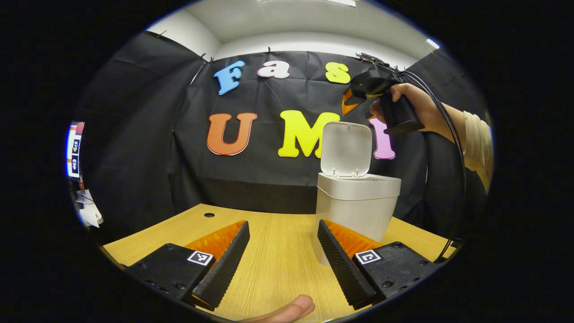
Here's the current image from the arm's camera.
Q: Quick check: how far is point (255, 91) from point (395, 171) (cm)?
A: 102.6 cm
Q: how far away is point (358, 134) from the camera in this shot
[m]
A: 0.424 m
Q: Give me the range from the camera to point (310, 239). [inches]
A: 17.0 in
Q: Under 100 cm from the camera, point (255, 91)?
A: yes
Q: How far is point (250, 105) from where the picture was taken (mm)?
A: 751 mm
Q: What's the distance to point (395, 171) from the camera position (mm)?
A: 703 mm
